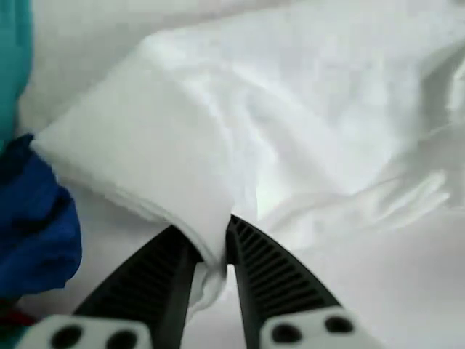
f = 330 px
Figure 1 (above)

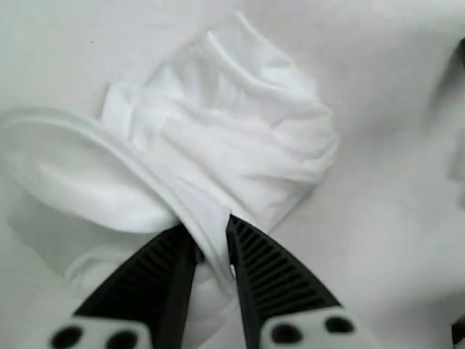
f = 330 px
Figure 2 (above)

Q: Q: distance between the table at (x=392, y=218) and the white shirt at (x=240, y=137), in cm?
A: 10.9 cm
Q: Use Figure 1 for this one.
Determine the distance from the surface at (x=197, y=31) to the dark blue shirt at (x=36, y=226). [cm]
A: 11.6 cm
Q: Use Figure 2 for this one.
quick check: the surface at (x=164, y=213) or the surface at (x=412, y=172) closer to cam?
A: the surface at (x=164, y=213)
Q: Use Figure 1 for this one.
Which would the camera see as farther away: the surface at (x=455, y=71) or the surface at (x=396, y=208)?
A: the surface at (x=396, y=208)
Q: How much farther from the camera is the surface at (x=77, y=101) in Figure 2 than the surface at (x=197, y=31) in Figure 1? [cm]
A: 6.1 cm
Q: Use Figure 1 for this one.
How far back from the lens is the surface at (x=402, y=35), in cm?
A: 14.5 cm
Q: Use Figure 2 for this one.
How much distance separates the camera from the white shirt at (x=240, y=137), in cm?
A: 21.1 cm
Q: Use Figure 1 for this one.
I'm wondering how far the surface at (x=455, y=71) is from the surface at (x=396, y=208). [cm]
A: 9.6 cm
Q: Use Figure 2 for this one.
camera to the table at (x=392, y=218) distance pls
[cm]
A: 20.8 cm
